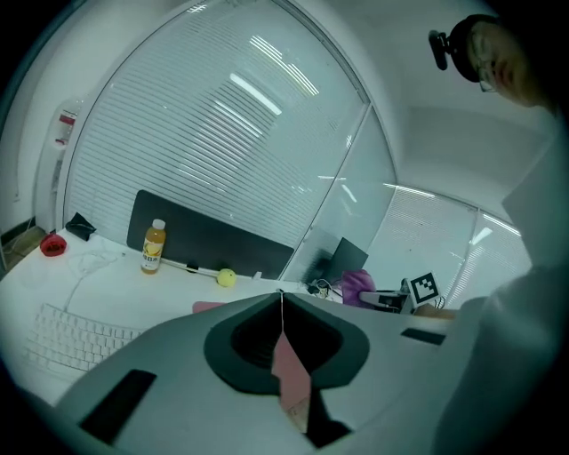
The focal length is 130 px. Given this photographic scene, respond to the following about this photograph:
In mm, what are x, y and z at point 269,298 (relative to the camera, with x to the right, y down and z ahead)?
(-9, 54, 96)

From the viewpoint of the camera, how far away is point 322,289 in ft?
3.34

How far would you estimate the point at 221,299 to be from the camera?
46.1cm

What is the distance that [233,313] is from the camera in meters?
0.07

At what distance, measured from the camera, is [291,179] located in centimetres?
66.5

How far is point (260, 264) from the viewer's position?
0.70 metres

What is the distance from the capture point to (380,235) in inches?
62.69

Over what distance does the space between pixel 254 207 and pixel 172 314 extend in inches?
20.44

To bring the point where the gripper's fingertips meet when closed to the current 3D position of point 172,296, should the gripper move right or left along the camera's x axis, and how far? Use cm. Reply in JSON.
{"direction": "left", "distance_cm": 36.1}

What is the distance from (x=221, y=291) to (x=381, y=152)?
173.6 cm

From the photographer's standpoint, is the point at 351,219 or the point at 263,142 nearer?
the point at 263,142

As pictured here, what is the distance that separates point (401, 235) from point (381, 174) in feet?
2.88

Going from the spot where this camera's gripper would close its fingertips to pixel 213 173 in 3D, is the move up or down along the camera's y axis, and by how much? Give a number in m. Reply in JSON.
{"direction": "up", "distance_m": 0.270}

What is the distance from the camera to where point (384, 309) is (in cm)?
24.7

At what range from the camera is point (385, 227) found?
1.58 metres

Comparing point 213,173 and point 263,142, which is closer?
point 213,173

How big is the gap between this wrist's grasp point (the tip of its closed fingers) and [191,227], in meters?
0.51

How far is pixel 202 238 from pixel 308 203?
0.59 meters

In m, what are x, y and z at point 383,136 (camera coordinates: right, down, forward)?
(1.034, -0.941, 1.009)

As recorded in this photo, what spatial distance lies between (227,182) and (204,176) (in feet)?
0.31

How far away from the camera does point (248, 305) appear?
82mm

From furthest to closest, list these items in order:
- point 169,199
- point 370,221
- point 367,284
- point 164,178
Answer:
point 370,221, point 169,199, point 164,178, point 367,284

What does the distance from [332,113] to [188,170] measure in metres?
0.85

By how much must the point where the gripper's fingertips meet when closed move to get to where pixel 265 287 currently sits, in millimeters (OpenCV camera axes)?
(-99, 273, 591)

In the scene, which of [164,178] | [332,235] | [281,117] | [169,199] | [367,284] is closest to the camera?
[367,284]

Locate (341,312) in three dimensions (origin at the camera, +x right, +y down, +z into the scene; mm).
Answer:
(37, 51, 70)

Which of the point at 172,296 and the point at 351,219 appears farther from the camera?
the point at 351,219
